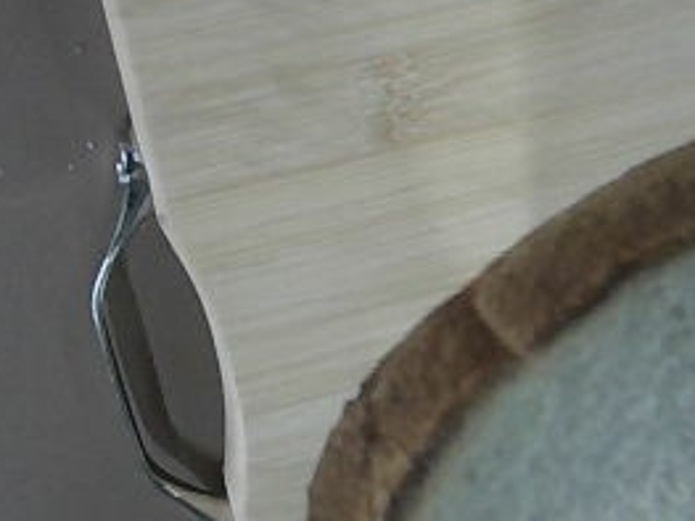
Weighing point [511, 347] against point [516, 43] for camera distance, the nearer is point [511, 347].
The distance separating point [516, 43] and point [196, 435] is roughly 11.8 cm.
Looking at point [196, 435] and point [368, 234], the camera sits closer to point [368, 234].
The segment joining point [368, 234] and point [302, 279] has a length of 1.6 cm.
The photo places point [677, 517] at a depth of 17.8 cm.
